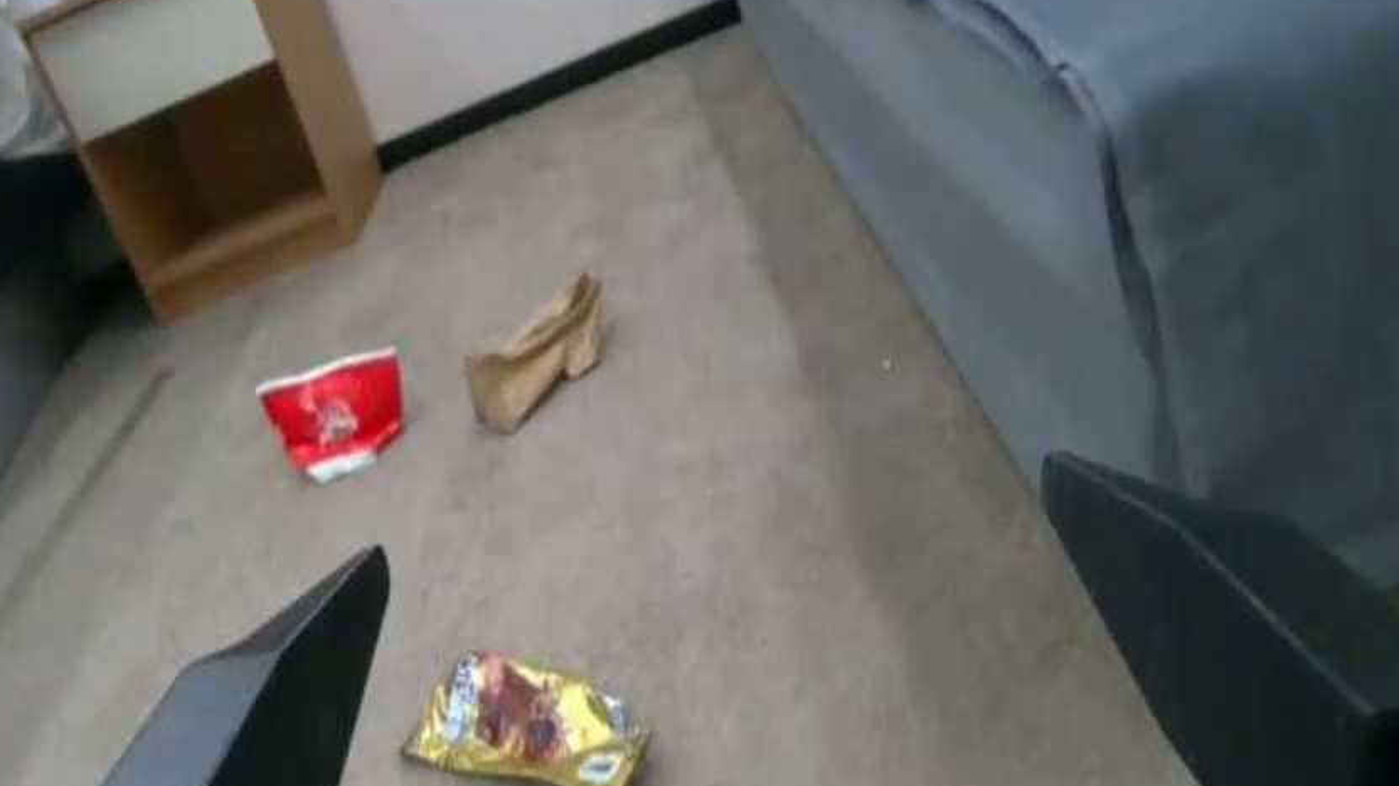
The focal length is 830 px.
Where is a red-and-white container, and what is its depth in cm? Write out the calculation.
Position in the image: (337, 413)
Opposite edges: (281, 436), (402, 398)
Size in pixels = √((402 − 281)² + (436 − 398)²) = 127 px
Real size ≈ 14.1 cm
Depth = focal length × real size ÷ size in pixels = 830 × 14.1 ÷ 127 = 92.1 cm
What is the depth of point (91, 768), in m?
0.717
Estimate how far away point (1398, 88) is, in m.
0.308
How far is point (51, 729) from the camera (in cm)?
77.5
